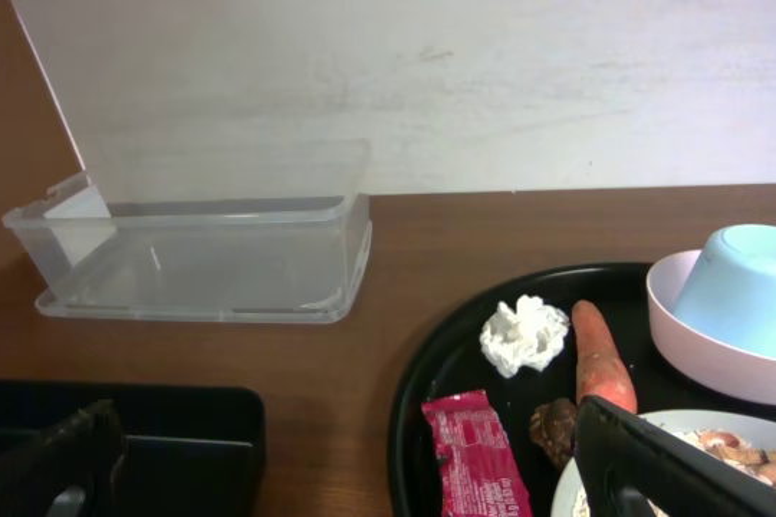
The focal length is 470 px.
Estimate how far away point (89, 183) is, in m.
0.533
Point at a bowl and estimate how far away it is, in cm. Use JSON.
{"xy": [747, 375], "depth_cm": 26.8}
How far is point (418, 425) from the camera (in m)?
0.287
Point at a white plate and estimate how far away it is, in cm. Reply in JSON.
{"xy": [770, 435], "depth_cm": 24.3}
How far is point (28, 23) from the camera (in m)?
0.594
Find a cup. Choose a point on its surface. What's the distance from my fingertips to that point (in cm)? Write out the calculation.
Where the fingertips would meet: pixel (348, 424), depth ≈ 9.5 cm
Cup: pixel (745, 295), depth ≈ 26.8 cm
Forward = object depth - fingertip depth = 26.8 - 9.5 = 17.3 cm
Right of the fingertips ≈ 22.9 cm
Down from the fingertips ≈ -1.3 cm
Straight-line distance = √(forward² + right² + down²) = √(17.3² + 22.9² + (-1.3)²) = 28.7 cm
